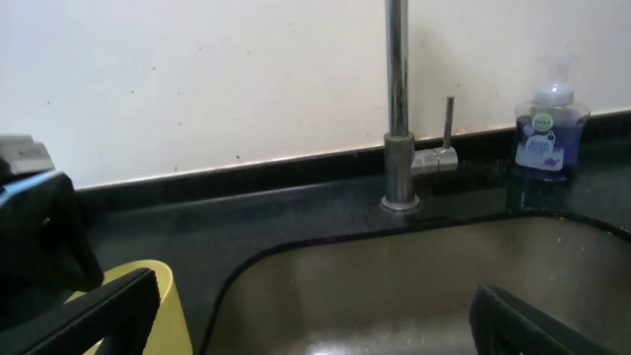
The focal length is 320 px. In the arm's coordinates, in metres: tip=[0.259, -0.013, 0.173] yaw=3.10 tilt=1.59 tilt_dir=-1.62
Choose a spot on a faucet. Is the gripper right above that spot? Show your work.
Faucet: pixel (408, 163)
Where the gripper would land: below the image
Error right in the image ≈ 0.097 m
Error up in the image ≈ 0.299 m
Image right, in the arm's axes = (cos(yaw), sin(yaw)) = (cos(3.10), sin(3.10)) = (-0.999, 0.042)
Image up, in the arm's axes = (-sin(yaw), cos(yaw)) = (-0.042, -0.999)
Move = error right · image right + error up · image up = 0.097 · (-0.999, 0.042) + 0.299 · (-0.042, -0.999) = (-0.109, -0.295) m
New position = tip + move = (0.259, -0.013) + (-0.109, -0.295) = (0.150, -0.308) m
Distance to move = √((-0.109)² + (-0.295)²) = 0.314 m
Lined up (within 0.02 m)? 0.314 ≥ 0.02, so no
